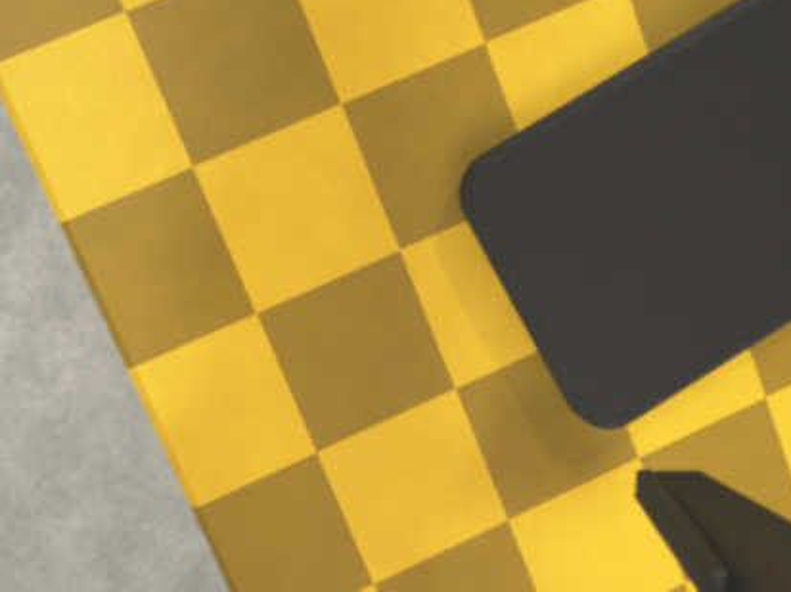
Give the straight-line distance between the phone and the tool tip.
=> 13.8 centimeters
How far is the spot at pixel x=316, y=589 from me, looking through this camera?
=> 22.3 centimeters
In the gripper's frame of reference, is the spot at pixel x=316, y=589 up or down from the jaws' axis, and how much?
=> down 7.0 centimeters
what sideways move puts the gripper in line with the spot at pixel x=316, y=589?
=> right 0.2 centimeters
In the wrist view, how should the gripper be shifted to sit in line with the spot at pixel x=274, y=144?
=> left 0.7 centimeters, up 3.4 centimeters
